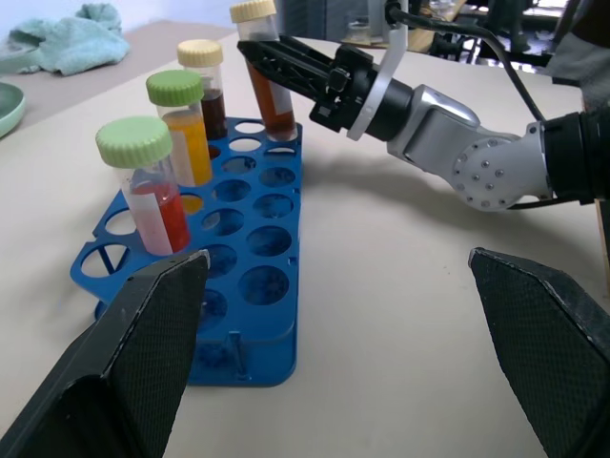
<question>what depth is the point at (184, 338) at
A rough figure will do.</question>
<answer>84 mm.</answer>
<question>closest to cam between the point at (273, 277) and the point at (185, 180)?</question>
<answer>The point at (273, 277).</answer>
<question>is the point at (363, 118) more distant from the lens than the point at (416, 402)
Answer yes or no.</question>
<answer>Yes.</answer>
